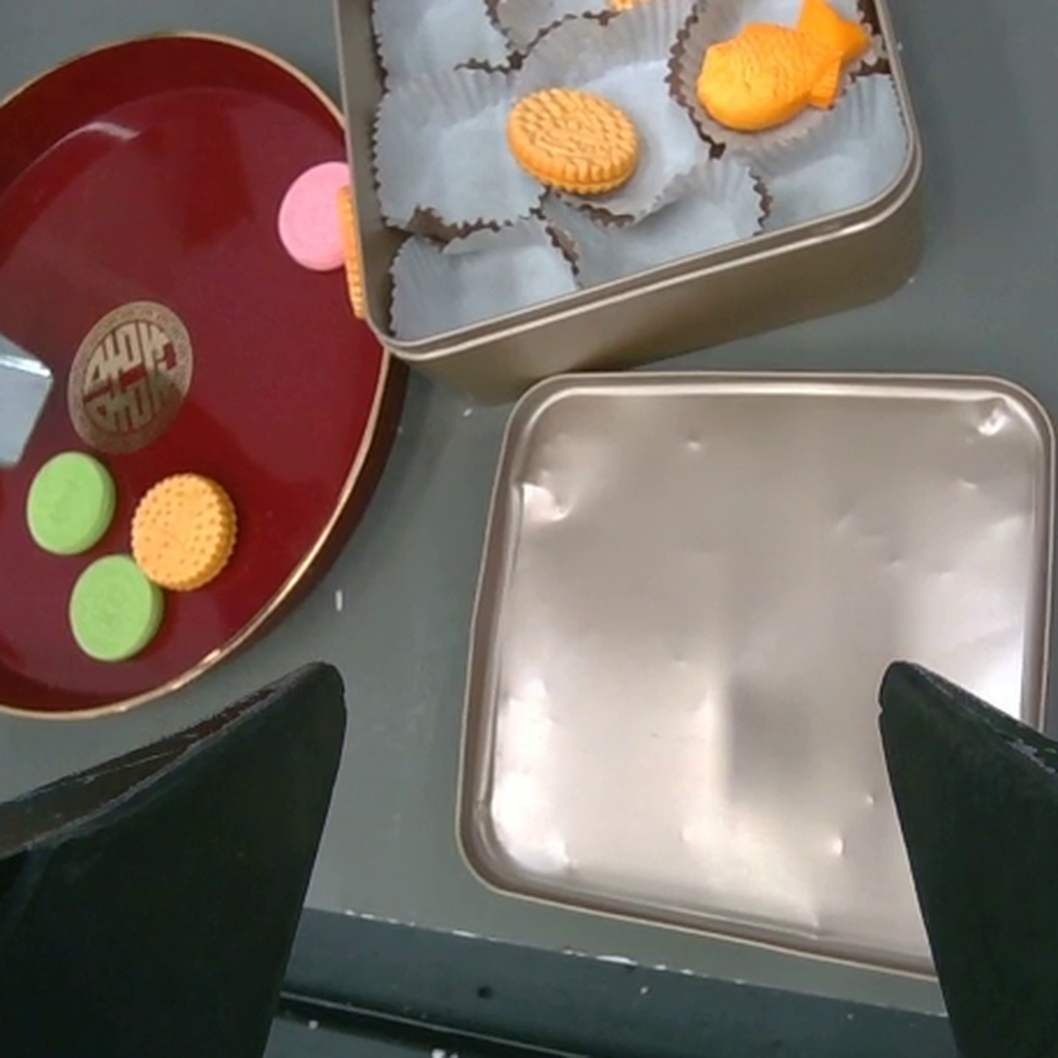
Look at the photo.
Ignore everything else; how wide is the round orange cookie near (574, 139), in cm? From the image, the width of the round orange cookie near (574, 139) is estimated at 5.0 centimetres.
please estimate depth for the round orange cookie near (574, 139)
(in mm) From the lens, the round orange cookie near (574, 139) is about 327 millimetres away.
